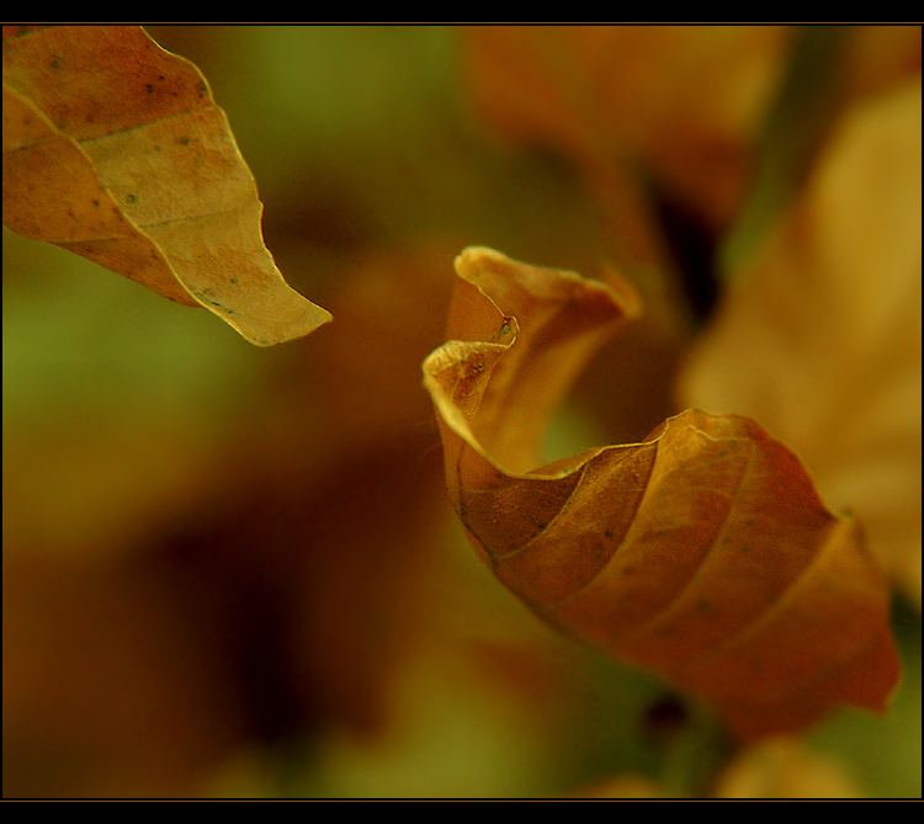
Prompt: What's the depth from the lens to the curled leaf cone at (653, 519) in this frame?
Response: Approximately 0.131 metres

